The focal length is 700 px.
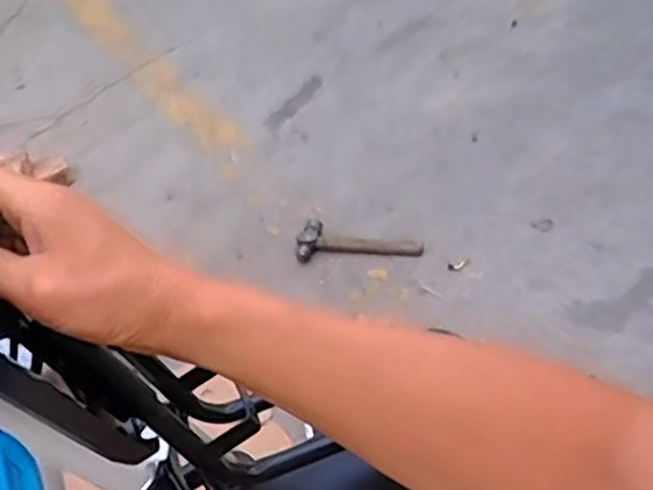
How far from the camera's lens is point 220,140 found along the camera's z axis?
1.754 metres

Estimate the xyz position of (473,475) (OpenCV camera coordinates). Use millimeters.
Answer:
(71, 111, 336)

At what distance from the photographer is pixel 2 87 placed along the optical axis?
211.6 centimetres

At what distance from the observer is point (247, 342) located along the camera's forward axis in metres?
0.346

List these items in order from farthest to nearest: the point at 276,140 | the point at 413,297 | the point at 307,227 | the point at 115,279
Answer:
1. the point at 276,140
2. the point at 307,227
3. the point at 413,297
4. the point at 115,279

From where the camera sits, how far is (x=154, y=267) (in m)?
0.347

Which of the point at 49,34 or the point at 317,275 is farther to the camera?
the point at 49,34

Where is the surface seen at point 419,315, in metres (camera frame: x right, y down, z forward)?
(0.167, 0.126, 1.249)

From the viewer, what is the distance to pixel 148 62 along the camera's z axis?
216.8 cm

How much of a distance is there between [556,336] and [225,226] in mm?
718

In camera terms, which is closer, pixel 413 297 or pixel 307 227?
pixel 413 297

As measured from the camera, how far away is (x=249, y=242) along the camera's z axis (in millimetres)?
1437

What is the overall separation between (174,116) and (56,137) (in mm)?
309

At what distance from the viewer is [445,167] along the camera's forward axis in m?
1.522

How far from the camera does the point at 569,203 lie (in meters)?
1.374

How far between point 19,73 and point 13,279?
2.073 m

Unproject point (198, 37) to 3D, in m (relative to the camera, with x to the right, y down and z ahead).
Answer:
(-0.390, -0.633, 2.165)

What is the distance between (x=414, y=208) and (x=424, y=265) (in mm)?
196

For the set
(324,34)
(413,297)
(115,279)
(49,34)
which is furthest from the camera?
(49,34)

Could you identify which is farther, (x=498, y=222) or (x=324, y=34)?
(x=324, y=34)

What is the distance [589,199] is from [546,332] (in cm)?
37.4

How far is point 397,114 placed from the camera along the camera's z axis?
1597 millimetres

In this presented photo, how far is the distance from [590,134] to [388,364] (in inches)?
54.79
